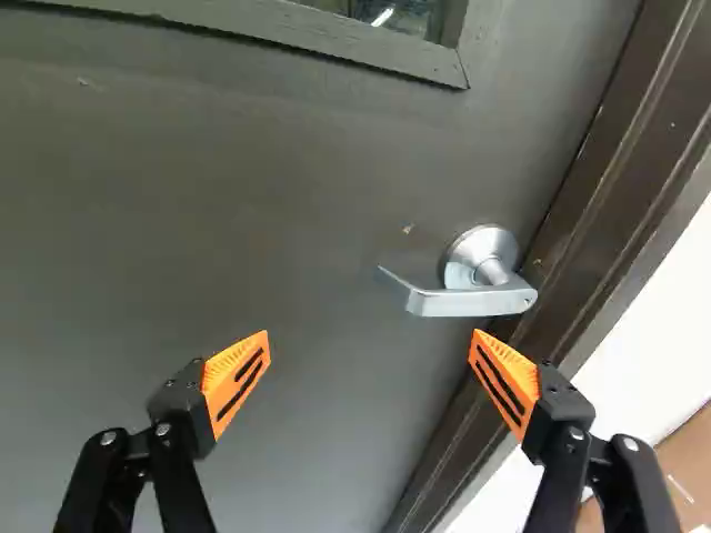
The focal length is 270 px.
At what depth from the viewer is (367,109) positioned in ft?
0.62

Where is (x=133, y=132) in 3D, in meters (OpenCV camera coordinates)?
(-0.146, -0.091, 0.163)

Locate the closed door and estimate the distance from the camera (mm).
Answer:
(167, 200), 186 mm

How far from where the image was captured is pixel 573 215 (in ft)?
0.84

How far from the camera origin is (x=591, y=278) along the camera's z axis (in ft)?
0.82

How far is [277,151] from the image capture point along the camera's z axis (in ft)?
0.62

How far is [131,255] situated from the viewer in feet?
0.65

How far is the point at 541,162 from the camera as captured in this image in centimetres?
24.7

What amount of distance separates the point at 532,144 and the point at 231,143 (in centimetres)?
25.0

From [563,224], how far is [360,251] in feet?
0.68

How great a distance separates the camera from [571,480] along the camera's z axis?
0.09 metres

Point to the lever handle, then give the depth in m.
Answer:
(472, 301), 0.219 m

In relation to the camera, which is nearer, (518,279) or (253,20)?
(253,20)

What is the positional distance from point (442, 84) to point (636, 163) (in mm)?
176

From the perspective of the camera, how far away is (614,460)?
9.8 cm

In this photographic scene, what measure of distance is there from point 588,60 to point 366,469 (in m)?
0.62

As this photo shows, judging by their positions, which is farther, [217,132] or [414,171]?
[414,171]

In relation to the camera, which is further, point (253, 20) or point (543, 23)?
point (543, 23)

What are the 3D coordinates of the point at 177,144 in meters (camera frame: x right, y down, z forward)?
(-0.124, -0.087, 0.172)
